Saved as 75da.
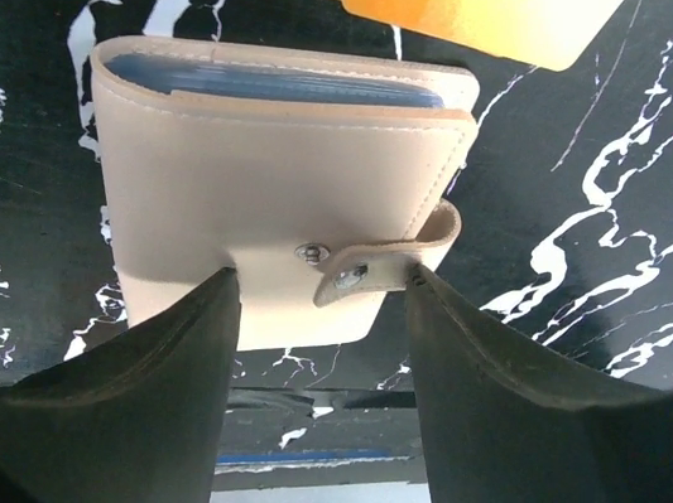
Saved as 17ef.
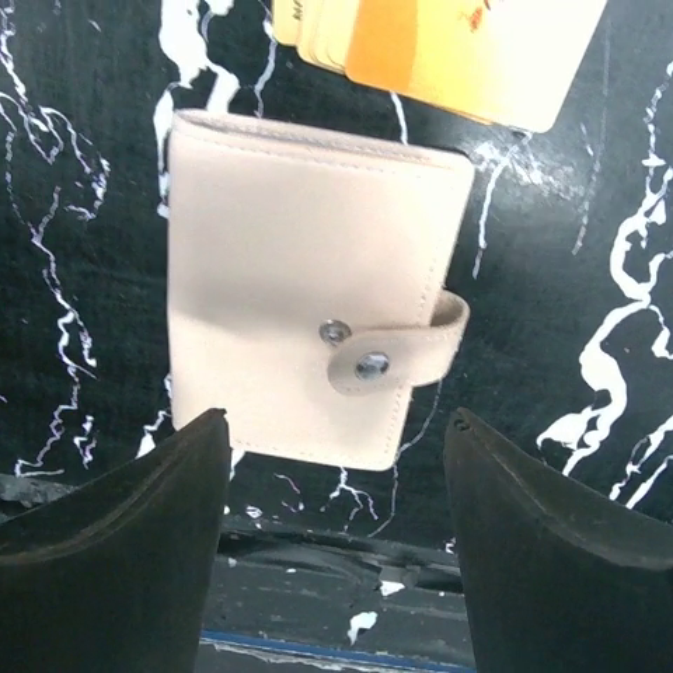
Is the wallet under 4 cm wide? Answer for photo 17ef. No.
